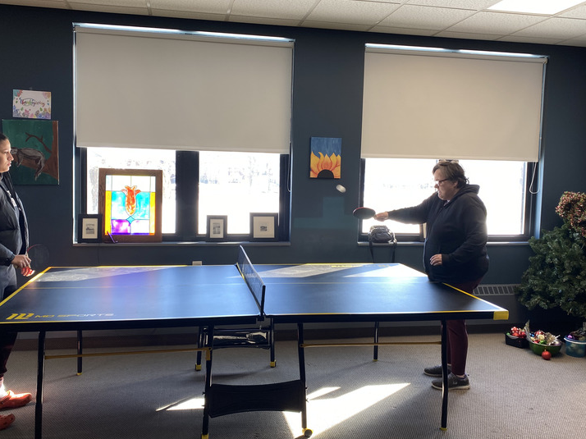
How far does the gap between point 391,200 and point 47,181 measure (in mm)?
3072

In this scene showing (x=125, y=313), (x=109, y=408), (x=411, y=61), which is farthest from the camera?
(x=411, y=61)

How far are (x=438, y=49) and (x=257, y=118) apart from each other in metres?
1.86

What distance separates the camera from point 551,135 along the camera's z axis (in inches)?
197

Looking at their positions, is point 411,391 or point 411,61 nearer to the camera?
point 411,391

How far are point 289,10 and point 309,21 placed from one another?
1.10 feet

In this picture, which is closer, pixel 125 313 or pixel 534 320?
pixel 125 313

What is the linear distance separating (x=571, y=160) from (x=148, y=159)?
4.08m

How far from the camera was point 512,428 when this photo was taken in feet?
9.98

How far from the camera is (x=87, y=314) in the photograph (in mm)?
2389

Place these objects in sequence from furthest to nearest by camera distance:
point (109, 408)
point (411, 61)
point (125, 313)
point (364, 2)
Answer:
point (411, 61)
point (364, 2)
point (109, 408)
point (125, 313)

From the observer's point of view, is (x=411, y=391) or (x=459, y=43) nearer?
(x=411, y=391)

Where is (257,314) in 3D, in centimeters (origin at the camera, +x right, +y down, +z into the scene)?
(-17, 46, 247)

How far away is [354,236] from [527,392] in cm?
188

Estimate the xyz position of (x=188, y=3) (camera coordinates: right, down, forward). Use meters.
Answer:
(-0.81, -1.66, 3.89)

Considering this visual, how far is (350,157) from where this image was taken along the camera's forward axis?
183 inches

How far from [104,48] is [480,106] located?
348cm

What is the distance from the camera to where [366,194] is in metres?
4.86

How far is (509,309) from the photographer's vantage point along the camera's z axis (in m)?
5.00

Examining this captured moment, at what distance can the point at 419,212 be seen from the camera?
13.1 ft

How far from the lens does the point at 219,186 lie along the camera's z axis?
4.61m

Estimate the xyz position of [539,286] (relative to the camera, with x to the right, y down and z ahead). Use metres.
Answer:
(2.27, 0.62, 4.71)

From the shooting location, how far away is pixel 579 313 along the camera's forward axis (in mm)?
4460
